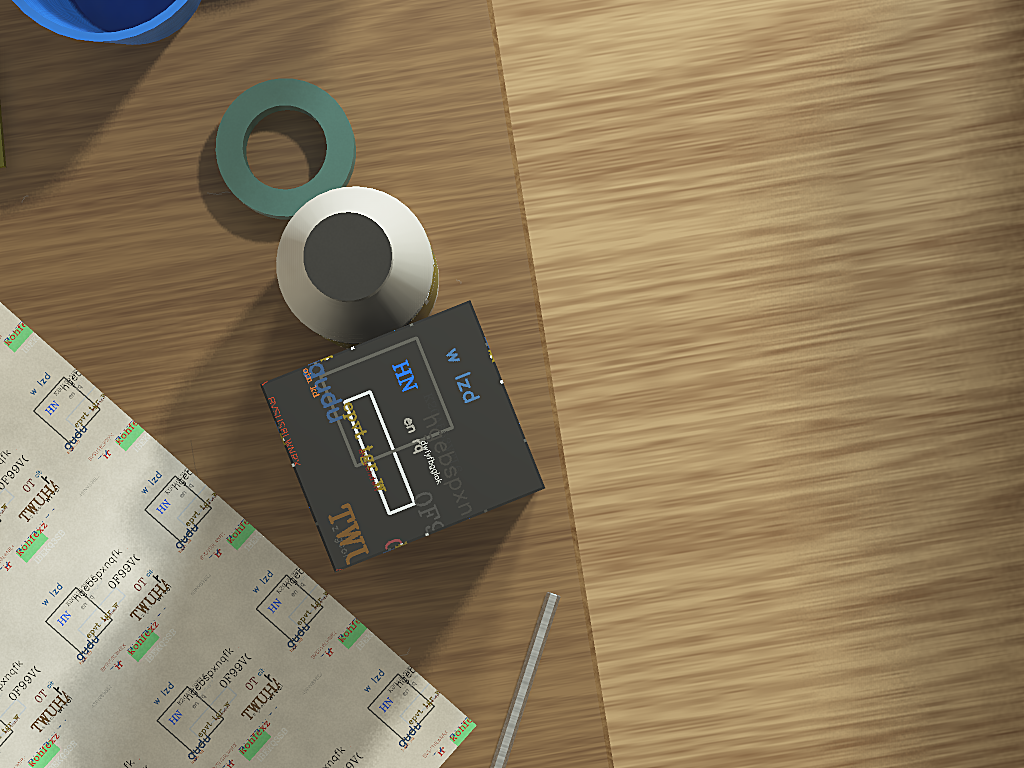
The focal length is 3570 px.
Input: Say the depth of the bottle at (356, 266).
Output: 1.2 m
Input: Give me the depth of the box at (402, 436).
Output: 1.2 m
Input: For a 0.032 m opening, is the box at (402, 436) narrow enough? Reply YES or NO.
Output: NO
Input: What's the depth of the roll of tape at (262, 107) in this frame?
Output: 1.4 m
